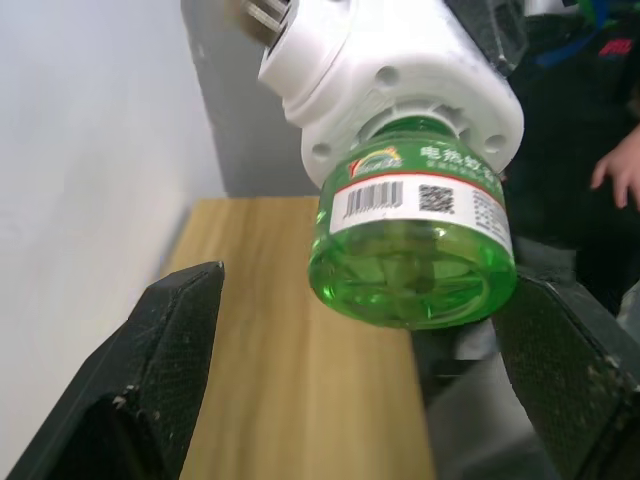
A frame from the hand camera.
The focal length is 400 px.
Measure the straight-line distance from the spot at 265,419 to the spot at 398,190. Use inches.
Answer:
The estimated distance from the spot at 398,190 to the spot at 265,419 is 12.9 inches.
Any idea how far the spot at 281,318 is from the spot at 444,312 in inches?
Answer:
The Euclidean distance from the spot at 281,318 to the spot at 444,312 measures 14.3 inches.
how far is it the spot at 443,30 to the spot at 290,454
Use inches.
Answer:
The estimated distance from the spot at 290,454 to the spot at 443,30 is 12.8 inches.
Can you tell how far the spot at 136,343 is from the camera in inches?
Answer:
The depth of the spot at 136,343 is 2.5 inches.
